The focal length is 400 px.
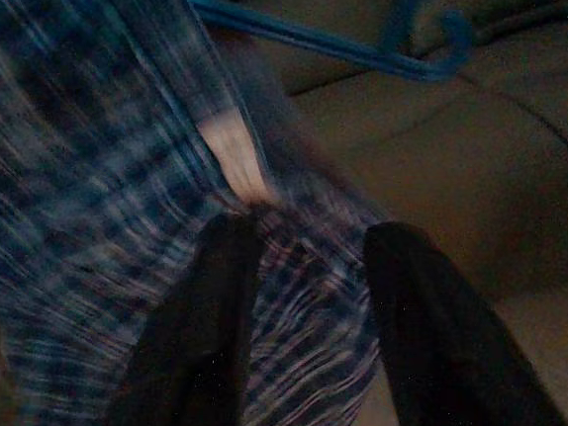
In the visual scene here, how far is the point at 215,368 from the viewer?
0.197ft

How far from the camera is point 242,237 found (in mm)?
85

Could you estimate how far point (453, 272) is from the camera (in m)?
0.074

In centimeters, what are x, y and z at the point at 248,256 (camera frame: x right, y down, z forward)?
(-0.7, 0.9, 8.0)

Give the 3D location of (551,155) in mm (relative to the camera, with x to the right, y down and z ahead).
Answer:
(363, -78, 538)

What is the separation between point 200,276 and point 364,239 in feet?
0.147

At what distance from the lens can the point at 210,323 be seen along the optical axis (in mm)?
61

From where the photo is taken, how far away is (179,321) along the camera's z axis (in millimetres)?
63

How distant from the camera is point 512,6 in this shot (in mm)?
867

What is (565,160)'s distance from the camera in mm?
536

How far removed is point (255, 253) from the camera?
0.084m

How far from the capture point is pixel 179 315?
64 millimetres

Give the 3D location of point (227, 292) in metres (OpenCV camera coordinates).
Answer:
(-0.010, 0.013, 0.067)
